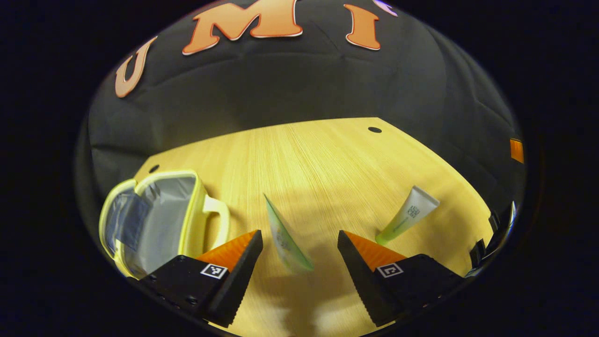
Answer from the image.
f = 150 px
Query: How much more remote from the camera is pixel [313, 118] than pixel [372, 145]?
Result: 0.141 meters
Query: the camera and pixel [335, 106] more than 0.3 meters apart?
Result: yes
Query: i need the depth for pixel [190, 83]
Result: 0.311 meters
